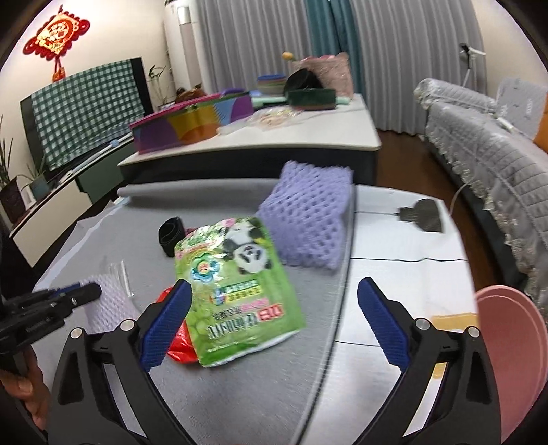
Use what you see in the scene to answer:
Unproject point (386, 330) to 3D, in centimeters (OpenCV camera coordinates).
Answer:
(4.7, 4.4, 7.1)

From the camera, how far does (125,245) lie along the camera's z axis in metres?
0.302

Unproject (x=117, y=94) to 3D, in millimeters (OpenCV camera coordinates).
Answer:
(-1169, -979, 1017)

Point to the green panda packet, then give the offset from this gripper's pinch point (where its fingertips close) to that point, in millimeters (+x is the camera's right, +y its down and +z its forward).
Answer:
(236,288), offset (-32, 16, 38)

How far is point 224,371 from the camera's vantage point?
0.142 m

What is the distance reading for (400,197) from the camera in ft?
0.766

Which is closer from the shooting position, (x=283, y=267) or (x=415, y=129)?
(x=283, y=267)

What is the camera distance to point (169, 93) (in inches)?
60.53

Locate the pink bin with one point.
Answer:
[514, 346]

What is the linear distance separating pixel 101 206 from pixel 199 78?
145.4 centimetres

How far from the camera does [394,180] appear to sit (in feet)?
3.070

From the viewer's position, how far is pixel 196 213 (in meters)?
0.338

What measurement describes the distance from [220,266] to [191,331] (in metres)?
0.062

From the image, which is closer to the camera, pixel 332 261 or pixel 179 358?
pixel 179 358

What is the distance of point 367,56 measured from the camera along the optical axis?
4.224 ft

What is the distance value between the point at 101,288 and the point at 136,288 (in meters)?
0.067

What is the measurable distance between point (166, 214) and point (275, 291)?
0.934 feet

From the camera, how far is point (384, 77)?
53.66 inches

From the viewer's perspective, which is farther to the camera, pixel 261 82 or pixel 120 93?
pixel 120 93
